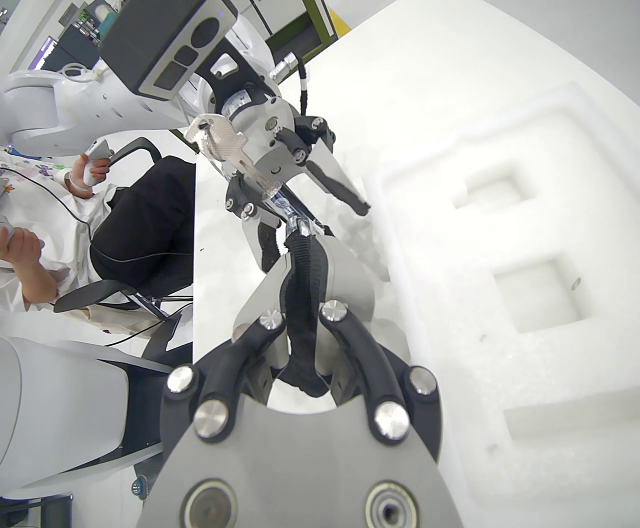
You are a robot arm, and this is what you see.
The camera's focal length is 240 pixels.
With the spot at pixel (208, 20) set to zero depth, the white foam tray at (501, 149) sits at 4 in.
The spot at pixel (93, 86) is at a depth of 10 in.
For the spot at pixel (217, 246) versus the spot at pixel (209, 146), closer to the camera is the spot at pixel (209, 146).
